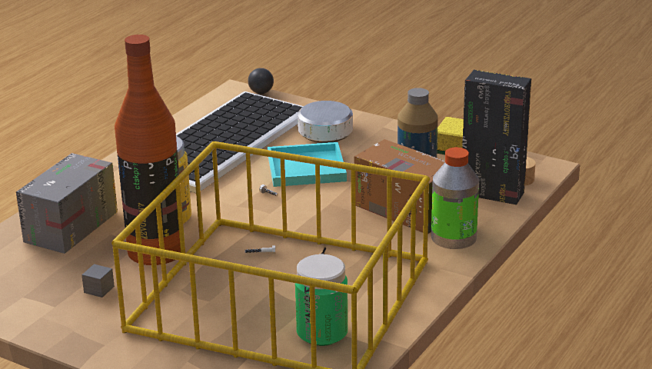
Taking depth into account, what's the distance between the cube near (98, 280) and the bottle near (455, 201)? 0.47 m.
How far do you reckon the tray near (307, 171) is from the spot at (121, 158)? 0.36 m.
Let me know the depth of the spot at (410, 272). 1.70 m.
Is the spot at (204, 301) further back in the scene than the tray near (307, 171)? Nope.
